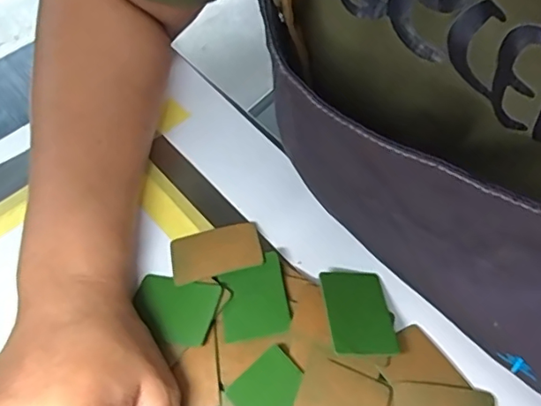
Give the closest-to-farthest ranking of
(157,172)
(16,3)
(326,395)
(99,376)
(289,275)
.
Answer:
(99,376) < (326,395) < (289,275) < (157,172) < (16,3)

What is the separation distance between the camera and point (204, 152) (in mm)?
368

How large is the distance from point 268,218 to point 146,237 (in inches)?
2.95

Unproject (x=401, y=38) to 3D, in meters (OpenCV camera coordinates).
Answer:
(0.051, -0.064, 0.211)

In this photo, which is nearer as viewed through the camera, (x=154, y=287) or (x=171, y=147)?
(x=154, y=287)

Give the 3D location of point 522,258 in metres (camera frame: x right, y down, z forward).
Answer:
(0.088, 0.019, 0.189)

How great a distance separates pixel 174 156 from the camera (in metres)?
0.367

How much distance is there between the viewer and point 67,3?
338mm

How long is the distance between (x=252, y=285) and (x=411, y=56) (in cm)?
15.0

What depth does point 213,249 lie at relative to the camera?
319 mm

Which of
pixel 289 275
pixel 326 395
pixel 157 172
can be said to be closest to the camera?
pixel 326 395

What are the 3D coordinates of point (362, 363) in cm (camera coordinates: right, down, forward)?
(4.6, 8.1, 27.3)

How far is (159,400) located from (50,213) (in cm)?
11.4

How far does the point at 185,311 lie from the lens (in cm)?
29.3

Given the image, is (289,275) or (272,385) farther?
(289,275)

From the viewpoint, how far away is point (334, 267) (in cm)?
31.3

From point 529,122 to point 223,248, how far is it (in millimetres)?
186

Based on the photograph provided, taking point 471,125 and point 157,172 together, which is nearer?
point 471,125

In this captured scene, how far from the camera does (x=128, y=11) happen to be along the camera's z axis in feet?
1.102

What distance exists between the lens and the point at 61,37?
332mm

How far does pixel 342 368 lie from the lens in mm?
269

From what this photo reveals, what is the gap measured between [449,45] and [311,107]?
0.056 metres

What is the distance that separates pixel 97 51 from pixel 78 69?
1.6cm
